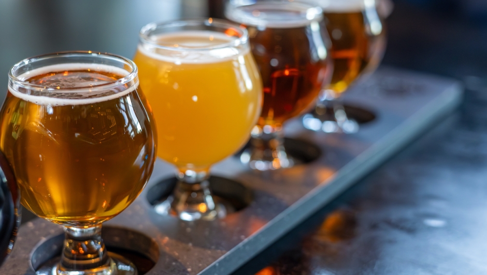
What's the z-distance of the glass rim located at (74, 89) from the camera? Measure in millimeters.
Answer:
386 mm
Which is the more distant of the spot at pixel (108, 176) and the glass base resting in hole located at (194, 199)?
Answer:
the glass base resting in hole located at (194, 199)
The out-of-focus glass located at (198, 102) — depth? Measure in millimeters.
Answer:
452 mm
